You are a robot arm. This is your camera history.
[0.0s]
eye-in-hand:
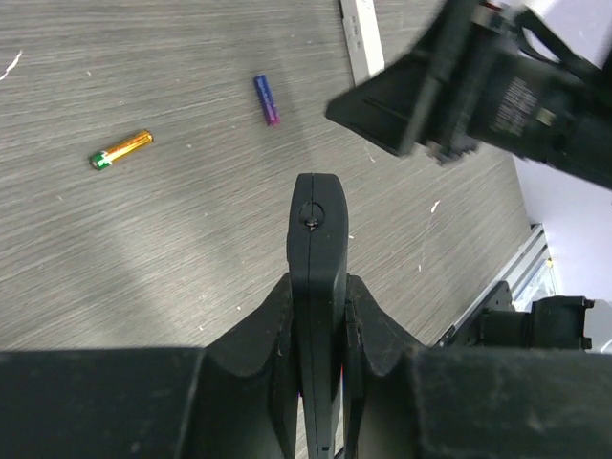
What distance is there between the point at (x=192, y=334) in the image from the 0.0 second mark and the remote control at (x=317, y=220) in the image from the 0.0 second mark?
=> 233 mm
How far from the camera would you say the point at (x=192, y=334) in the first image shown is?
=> 305 mm
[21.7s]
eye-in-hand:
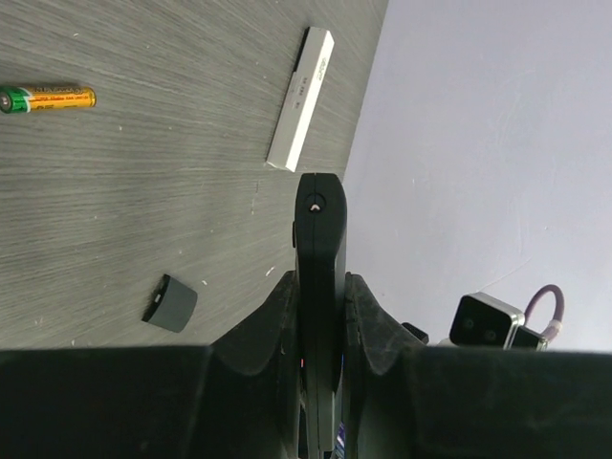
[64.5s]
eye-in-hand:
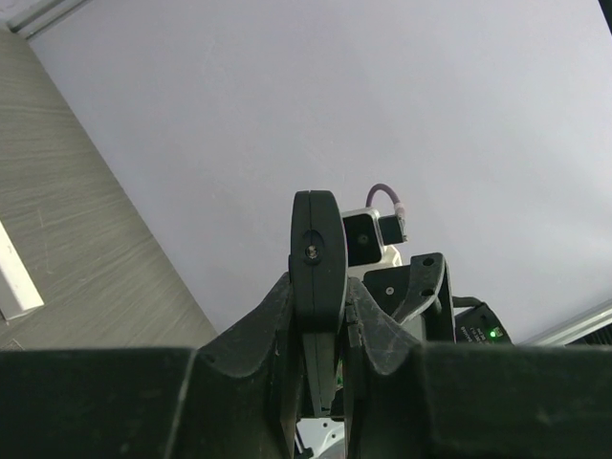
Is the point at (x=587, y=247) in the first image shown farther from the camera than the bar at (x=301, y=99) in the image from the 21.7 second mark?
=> yes
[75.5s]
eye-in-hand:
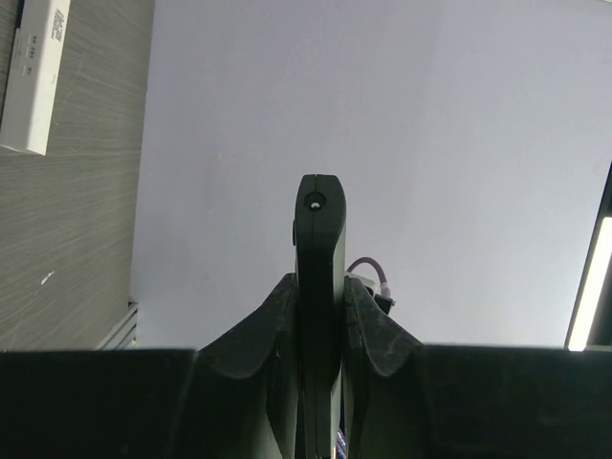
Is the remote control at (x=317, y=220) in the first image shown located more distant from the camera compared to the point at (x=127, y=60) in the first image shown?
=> no
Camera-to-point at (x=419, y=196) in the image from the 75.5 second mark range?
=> 814 mm
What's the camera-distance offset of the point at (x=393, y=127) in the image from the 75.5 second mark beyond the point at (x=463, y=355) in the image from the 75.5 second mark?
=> 752 mm
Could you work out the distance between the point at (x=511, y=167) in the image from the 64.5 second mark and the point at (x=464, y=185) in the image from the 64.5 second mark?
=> 97 mm
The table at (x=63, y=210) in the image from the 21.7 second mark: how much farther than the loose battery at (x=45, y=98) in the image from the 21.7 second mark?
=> 35 mm
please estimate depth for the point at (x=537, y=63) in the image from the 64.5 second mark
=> 742 mm
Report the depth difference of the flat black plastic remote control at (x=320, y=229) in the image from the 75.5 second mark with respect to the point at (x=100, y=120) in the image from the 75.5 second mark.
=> -443 mm
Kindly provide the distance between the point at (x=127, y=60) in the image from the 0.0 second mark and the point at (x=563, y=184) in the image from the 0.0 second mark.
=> 696 mm
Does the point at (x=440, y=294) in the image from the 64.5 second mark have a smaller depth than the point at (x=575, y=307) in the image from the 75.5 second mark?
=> yes
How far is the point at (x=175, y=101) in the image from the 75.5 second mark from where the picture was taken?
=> 734 mm
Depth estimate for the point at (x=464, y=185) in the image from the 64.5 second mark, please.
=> 793 mm
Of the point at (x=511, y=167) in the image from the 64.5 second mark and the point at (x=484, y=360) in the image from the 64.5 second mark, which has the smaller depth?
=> the point at (x=484, y=360) in the image from the 64.5 second mark
